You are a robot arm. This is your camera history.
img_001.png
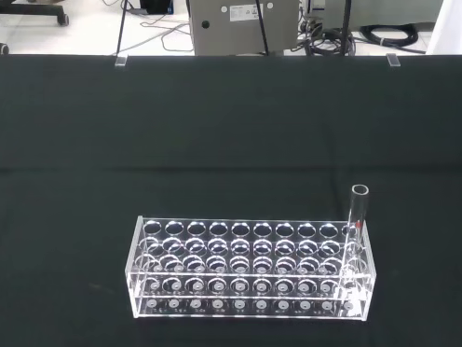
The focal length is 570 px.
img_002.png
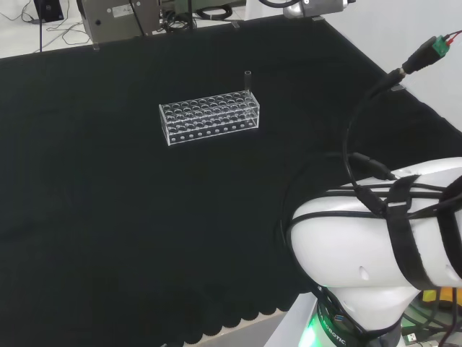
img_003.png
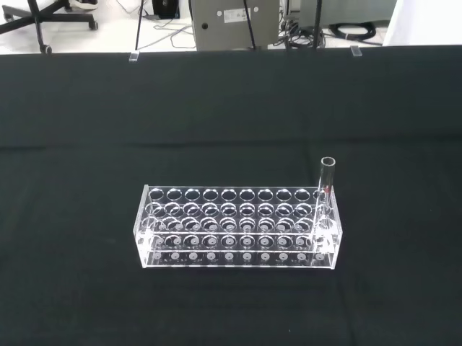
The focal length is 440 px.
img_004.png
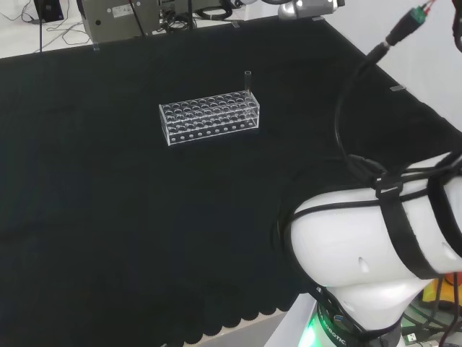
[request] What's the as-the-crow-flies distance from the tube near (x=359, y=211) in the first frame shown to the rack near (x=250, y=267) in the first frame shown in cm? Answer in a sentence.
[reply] It comes to 12.8 centimetres.
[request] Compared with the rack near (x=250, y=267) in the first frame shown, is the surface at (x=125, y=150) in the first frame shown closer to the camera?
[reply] no
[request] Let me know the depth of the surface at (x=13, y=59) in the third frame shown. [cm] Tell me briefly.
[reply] 99.8 centimetres from the camera.
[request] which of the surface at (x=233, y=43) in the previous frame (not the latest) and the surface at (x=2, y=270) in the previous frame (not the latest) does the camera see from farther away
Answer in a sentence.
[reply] The surface at (x=233, y=43) in the previous frame (not the latest) sits farther back.
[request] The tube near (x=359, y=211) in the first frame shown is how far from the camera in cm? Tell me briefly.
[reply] Somewhere near 55.1 centimetres.
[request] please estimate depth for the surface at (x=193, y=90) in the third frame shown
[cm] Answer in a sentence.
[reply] It's about 89.0 centimetres away.
